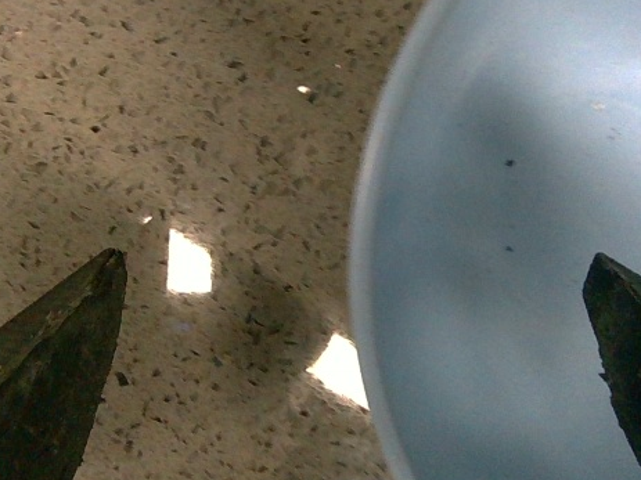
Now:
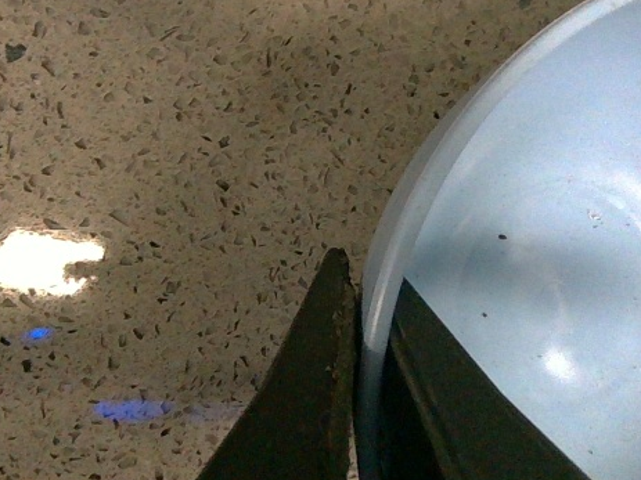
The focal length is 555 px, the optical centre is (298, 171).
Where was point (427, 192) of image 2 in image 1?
moved
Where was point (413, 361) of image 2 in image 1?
on the gripper
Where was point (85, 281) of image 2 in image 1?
out of view
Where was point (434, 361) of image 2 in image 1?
on the gripper
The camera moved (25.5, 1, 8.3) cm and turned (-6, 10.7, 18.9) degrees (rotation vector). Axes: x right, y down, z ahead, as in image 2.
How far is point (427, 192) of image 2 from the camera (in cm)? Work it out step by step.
Same point in image 1: it moved, so can't triangulate
Depth ≈ 7.6 cm
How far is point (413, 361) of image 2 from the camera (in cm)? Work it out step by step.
Same point in image 1: it moves with the camera, so can't triangulate
Depth ≈ 7.1 cm
